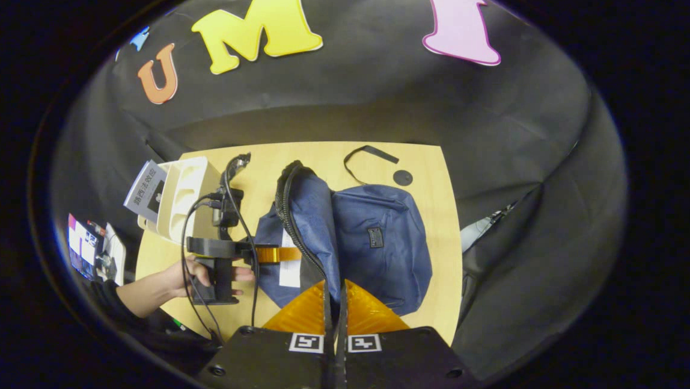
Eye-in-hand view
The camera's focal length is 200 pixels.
Answer this for the image: the spot at pixel (298, 158) closer to the camera than the spot at pixel (252, 296)? Yes or no?
Answer: No
how far away is the spot at pixel (342, 81) from the camera in this shot
[metres] Roughly is fine.
Answer: 0.42
Checking: how far is the spot at pixel (498, 167) from the spot at pixel (342, 81)? [metres] Roughly is fine.
Answer: 0.59
Checking: how far is the spot at pixel (498, 167) from my camera right now? [metres] Roughly is fine.
Answer: 0.54
What is the distance between the camera and the spot at pixel (283, 77)? [metres] Roughly is fine.
Answer: 0.42
Work out how far the spot at pixel (357, 194) is from the camera's viewpoint. [metres] Roughly is fine.
Answer: 0.47
the depth at the spot at pixel (227, 129)? [metres] Roughly is fine.
Answer: 0.62
